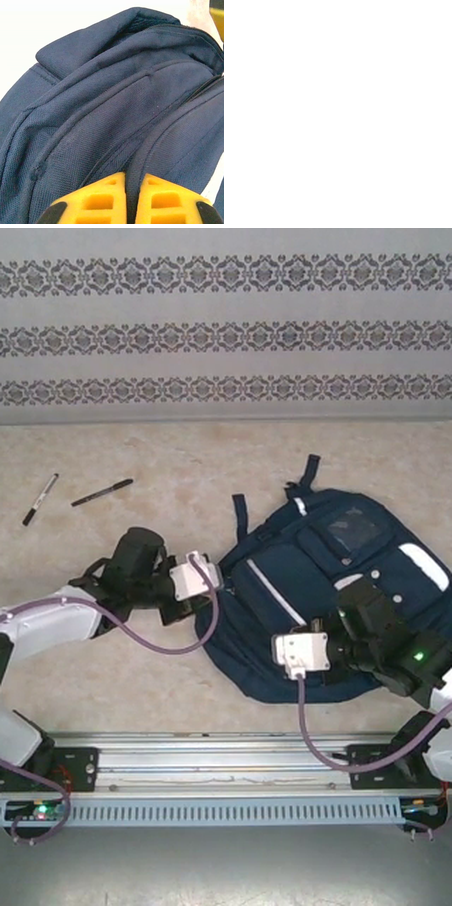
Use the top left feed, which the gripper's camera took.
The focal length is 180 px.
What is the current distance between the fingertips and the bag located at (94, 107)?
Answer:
approx. 2.0 in
